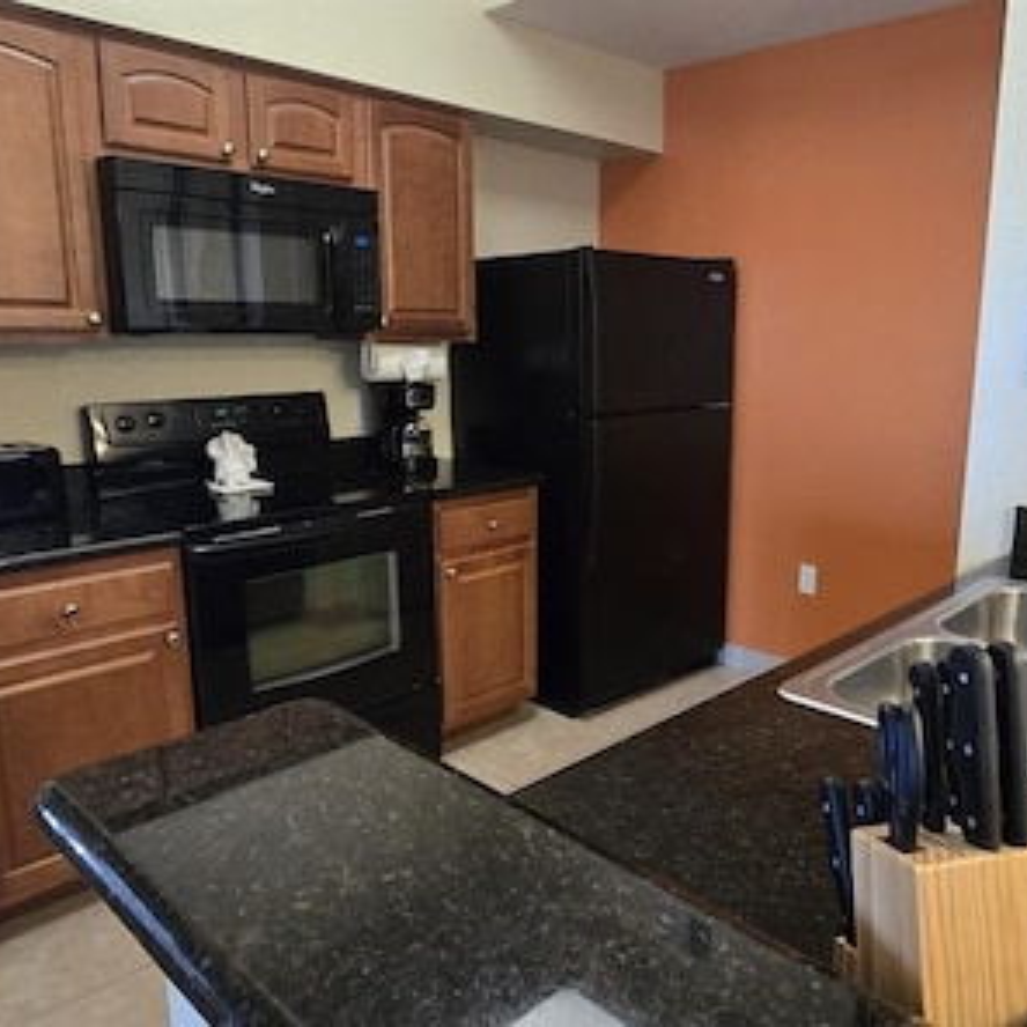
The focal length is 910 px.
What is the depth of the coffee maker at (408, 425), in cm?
298.8
